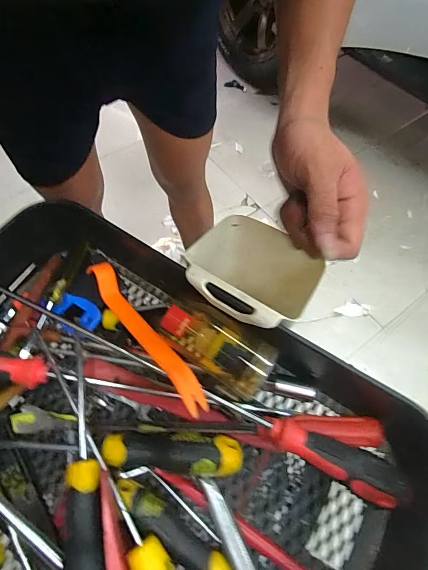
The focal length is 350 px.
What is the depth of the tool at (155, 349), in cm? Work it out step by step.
Edges: (93, 265), (205, 412)
Real span parallel to the image plane ~ 17.2 cm
Span in the image = sqrt((205 - 93)**2 + (412 - 265)**2) = 185 px
Depth = focal length * real span / span in the image = 350 * 17.2 / 185 = 32.5 cm
